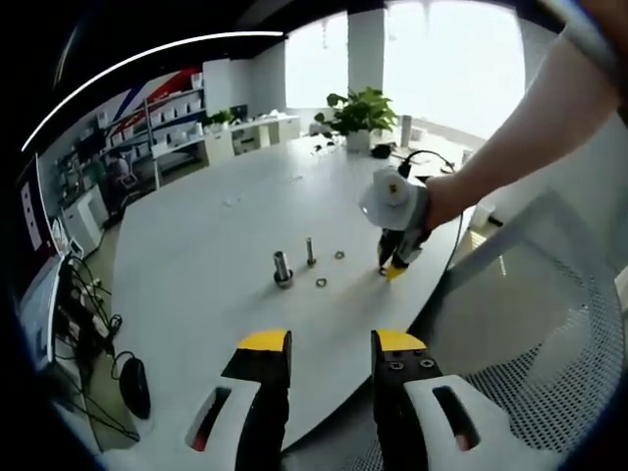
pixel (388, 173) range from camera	0.218 m
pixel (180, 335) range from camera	0.261 m
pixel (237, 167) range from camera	0.903 m
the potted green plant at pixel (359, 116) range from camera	0.869 m
